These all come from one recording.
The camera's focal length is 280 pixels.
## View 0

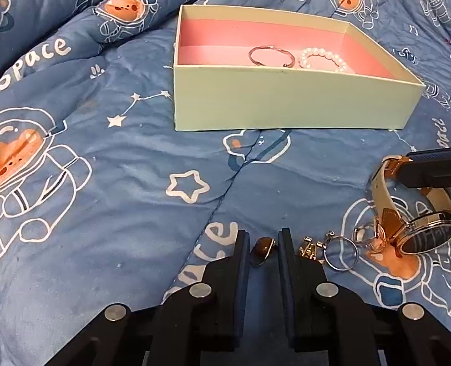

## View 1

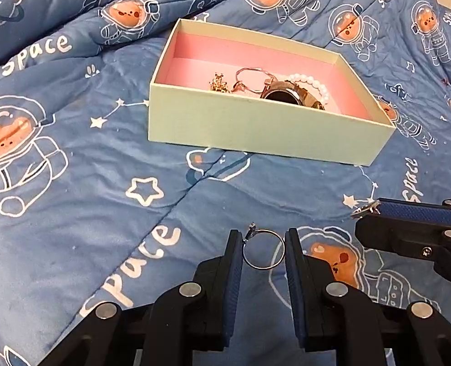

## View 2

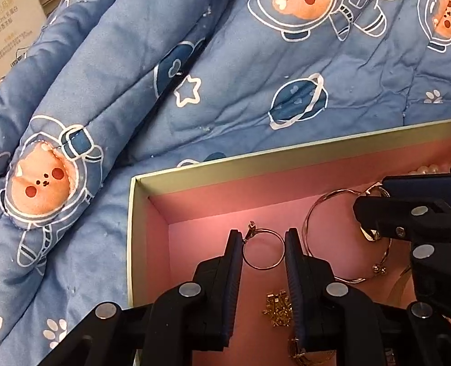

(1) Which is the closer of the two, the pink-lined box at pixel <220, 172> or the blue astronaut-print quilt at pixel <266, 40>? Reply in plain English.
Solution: Of the pink-lined box at pixel <220, 172> and the blue astronaut-print quilt at pixel <266, 40>, the one in front from the camera's view is the pink-lined box.
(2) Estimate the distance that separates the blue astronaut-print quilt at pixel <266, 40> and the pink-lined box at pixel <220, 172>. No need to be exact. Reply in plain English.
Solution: distance from the blue astronaut-print quilt at pixel <266, 40> to the pink-lined box at pixel <220, 172> is roughly 9 centimetres
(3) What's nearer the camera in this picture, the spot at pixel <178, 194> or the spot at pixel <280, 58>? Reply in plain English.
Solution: Between the spot at pixel <178, 194> and the spot at pixel <280, 58>, the one that comes first in depth is the spot at pixel <178, 194>.
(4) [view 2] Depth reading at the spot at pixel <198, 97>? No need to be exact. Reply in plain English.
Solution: From the lens, the spot at pixel <198, 97> is about 17 centimetres away.
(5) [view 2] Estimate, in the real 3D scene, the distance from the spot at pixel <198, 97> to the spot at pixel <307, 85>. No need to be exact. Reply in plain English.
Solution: The distance of the spot at pixel <198, 97> from the spot at pixel <307, 85> is about 8 centimetres.
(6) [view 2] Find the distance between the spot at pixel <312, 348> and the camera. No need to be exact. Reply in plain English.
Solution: The spot at pixel <312, 348> appears at a camera distance of 7 centimetres.
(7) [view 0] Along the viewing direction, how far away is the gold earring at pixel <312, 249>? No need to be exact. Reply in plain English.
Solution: The gold earring at pixel <312, 249> appears at a camera distance of 13 centimetres.
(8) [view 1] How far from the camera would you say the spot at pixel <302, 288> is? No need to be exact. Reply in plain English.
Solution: In camera coordinates, the spot at pixel <302, 288> has a depth of 8 centimetres.
